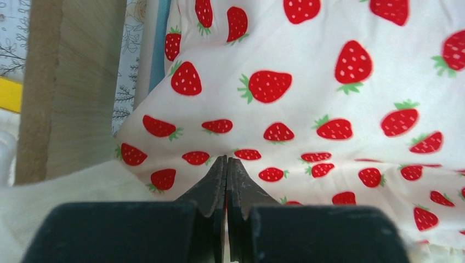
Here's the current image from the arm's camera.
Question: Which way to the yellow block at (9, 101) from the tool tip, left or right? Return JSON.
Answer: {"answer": "left"}

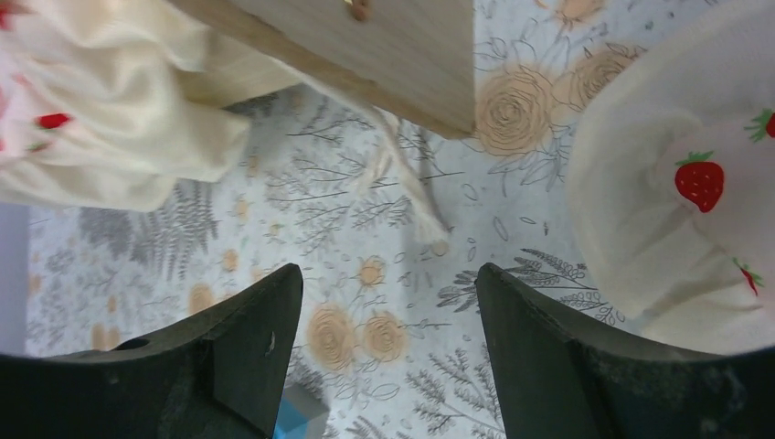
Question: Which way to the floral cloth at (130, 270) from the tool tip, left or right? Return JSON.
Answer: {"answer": "left"}

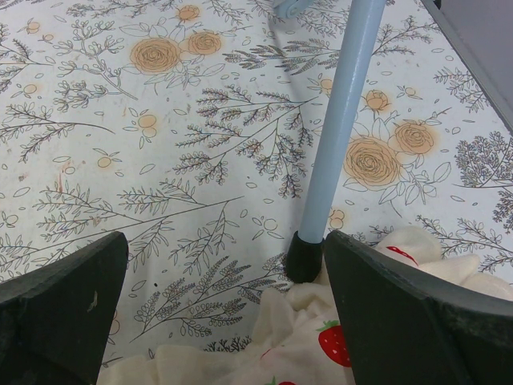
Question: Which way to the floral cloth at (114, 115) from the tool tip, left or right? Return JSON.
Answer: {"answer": "left"}

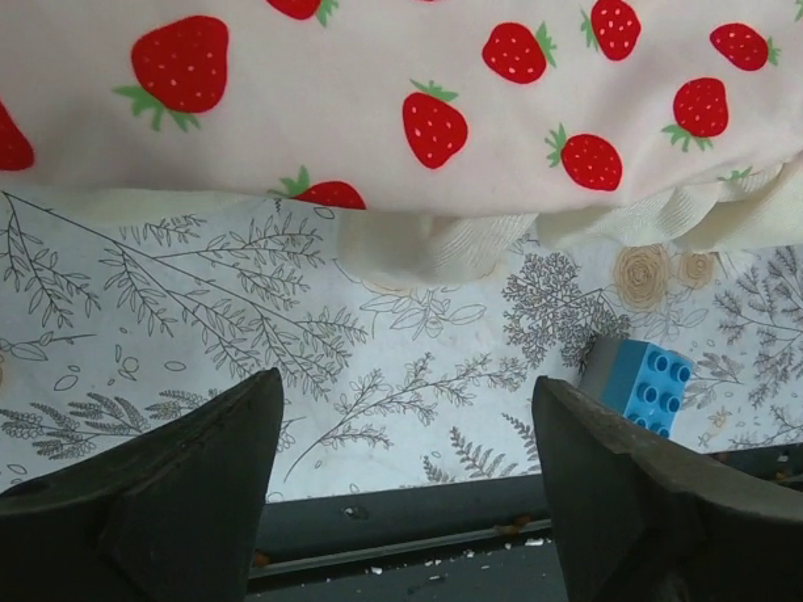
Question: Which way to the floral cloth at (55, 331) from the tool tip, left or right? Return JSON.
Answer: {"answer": "left"}

